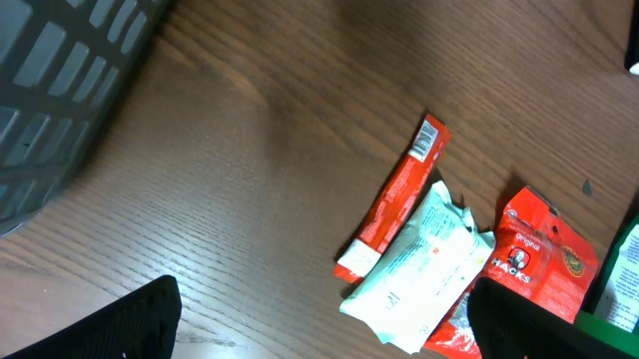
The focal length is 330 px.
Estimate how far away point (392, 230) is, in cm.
26.9
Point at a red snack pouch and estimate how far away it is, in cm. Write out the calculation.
Position in the image: (393, 204)
Opposite edges: (347, 280), (441, 124)
Size in the image = √((441 - 347)² + (280 - 124)²) = 182 px
Real size ≈ 15.4 cm
Distance = focal length × real size / size in the image = 330 × 15.4 / 182 = 27.9 cm
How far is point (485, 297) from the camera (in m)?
0.085
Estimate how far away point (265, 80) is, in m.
0.254
